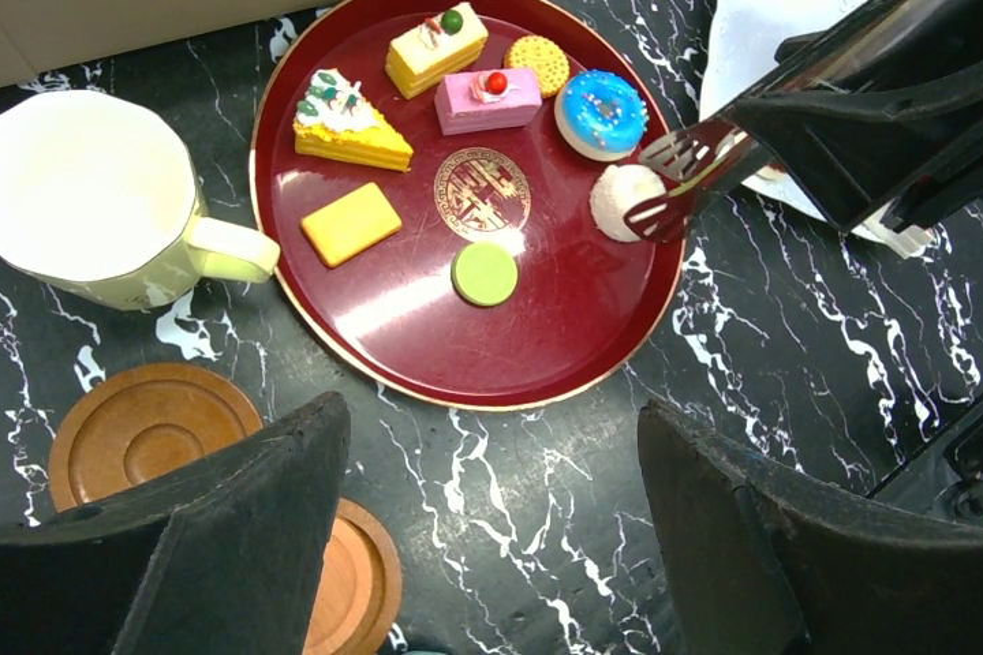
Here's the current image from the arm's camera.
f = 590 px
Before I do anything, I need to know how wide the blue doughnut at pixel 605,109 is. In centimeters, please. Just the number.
6.4

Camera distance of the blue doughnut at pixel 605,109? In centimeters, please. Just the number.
42.2

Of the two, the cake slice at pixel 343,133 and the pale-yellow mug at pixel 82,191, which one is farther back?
cake slice

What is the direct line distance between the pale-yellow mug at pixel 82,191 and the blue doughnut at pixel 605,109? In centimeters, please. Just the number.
32.4

